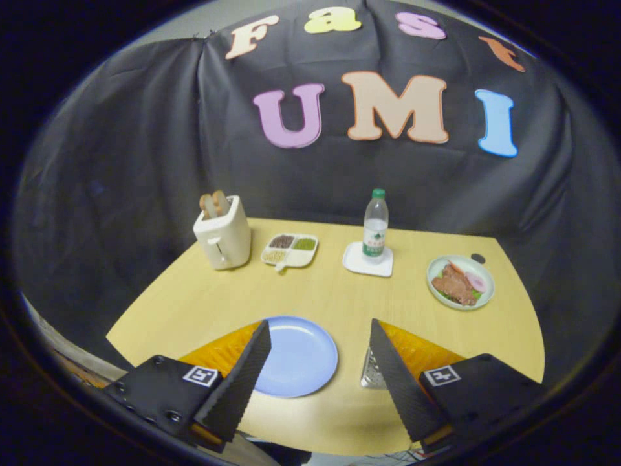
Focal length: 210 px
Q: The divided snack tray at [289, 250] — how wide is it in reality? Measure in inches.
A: Approx. 6.4 inches
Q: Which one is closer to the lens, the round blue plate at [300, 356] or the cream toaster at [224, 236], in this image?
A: The round blue plate
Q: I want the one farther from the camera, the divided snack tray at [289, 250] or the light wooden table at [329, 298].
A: The divided snack tray
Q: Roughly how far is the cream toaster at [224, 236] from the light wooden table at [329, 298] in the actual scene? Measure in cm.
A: Approx. 32.9 centimetres
